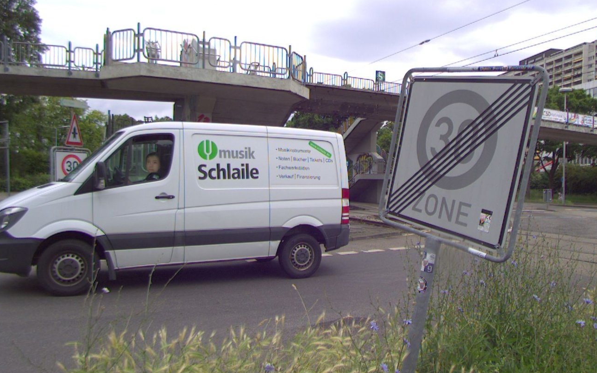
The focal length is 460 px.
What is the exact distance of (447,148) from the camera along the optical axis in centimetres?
243

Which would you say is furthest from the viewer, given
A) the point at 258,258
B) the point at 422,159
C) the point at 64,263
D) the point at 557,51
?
the point at 258,258

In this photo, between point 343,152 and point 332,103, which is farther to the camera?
point 332,103

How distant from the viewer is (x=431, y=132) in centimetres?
250

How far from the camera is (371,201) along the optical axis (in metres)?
2.65

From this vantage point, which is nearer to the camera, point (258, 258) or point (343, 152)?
point (343, 152)

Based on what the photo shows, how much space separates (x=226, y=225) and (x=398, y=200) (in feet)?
14.8

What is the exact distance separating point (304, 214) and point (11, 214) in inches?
153

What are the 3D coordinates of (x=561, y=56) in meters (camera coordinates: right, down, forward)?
(1.21, -0.58, 2.02)

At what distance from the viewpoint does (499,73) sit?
218 cm

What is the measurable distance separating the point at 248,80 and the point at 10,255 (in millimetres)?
8462

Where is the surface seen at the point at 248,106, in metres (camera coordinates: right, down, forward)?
(-1.71, -2.66, 15.85)

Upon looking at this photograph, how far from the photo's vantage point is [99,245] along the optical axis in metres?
6.47

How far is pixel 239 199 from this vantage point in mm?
6918

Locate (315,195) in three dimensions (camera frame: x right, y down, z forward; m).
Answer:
(0.28, 0.13, 7.42)

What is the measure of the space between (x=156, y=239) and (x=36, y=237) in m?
1.39

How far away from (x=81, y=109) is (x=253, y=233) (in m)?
84.8

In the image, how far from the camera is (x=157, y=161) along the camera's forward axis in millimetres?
6732

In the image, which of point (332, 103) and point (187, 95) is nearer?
point (187, 95)

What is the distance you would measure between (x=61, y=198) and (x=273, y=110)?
1089 centimetres

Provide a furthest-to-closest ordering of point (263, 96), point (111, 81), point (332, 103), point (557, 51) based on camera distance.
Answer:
1. point (332, 103)
2. point (263, 96)
3. point (111, 81)
4. point (557, 51)

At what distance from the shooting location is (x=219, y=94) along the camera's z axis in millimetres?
15060

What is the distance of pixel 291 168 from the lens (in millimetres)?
7293
